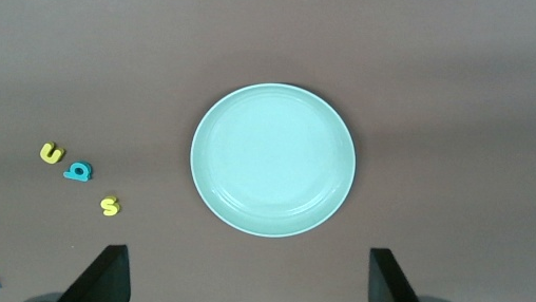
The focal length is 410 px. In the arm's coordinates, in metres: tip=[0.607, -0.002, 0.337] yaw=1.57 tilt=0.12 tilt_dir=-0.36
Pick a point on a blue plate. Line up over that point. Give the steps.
Blue plate: at (273, 149)
Going straight down, the gripper lands at: (280, 94)
Error right in the picture ≈ -0.009 m
Error up in the picture ≈ -0.072 m
Picture right, in the arm's axes = (cos(yaw), sin(yaw)) = (cos(1.57), sin(1.57)) = (0.001, 1.000)
Picture up, in the arm's axes = (-sin(yaw), cos(yaw)) = (-1.000, 0.001)
Move = error right × picture right + error up × picture up = -0.009 × (0.001, 1.000) + (-0.072) × (-1.000, 0.001) = (0.072, -0.009) m
Goal = tip + move = (0.607, -0.002) + (0.072, -0.009) = (0.679, -0.011) m
Distance to move = √(0.072² + (-0.009)²) = 0.073 m
Lined up before moving (within 0.02 m)? 0.073 ≥ 0.02, so no
